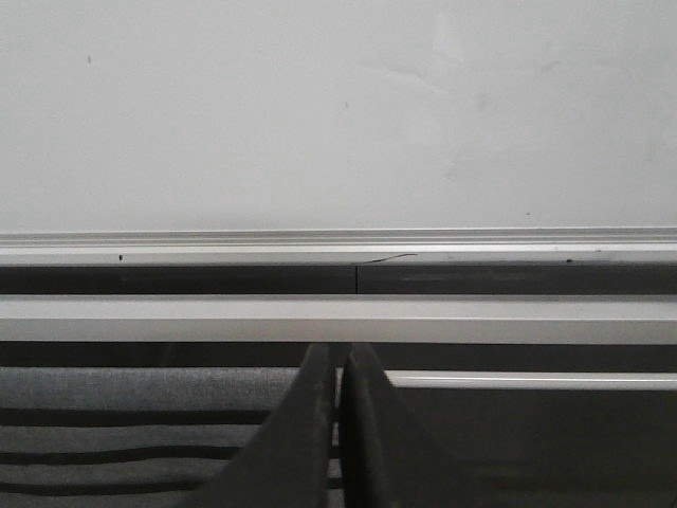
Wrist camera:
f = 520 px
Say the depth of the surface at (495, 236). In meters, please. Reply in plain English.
Along the camera's viewing axis, the surface at (495, 236) is 0.254 meters out.
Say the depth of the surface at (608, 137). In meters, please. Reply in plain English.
Along the camera's viewing axis, the surface at (608, 137) is 0.221 meters out.
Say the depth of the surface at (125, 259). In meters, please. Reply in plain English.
Along the camera's viewing axis, the surface at (125, 259) is 0.268 meters out.
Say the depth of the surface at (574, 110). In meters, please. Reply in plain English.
Along the camera's viewing axis, the surface at (574, 110) is 0.216 meters out.
